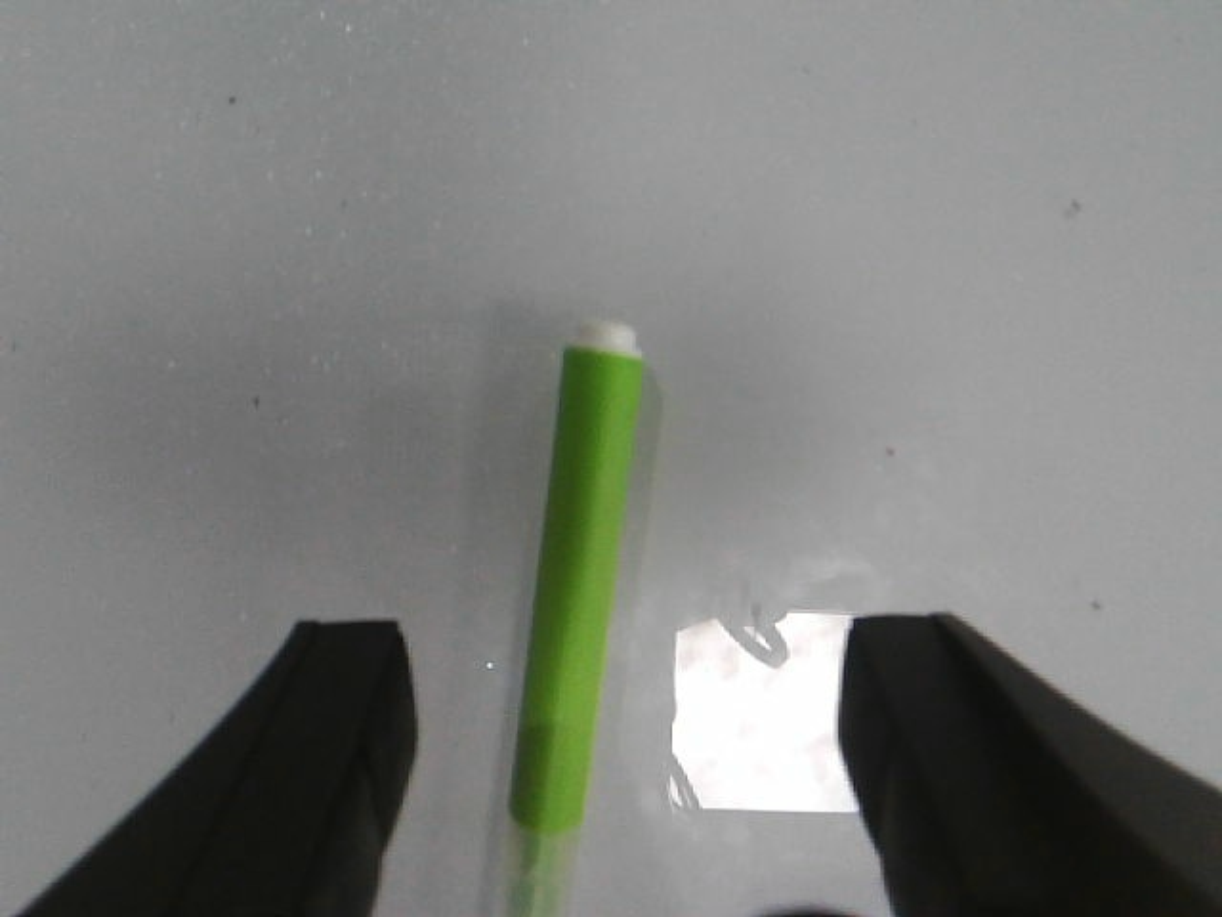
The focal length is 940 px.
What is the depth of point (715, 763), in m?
0.203
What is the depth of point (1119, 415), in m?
0.202
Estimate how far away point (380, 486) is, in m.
0.198
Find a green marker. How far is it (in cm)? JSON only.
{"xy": [583, 612], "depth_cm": 18.6}
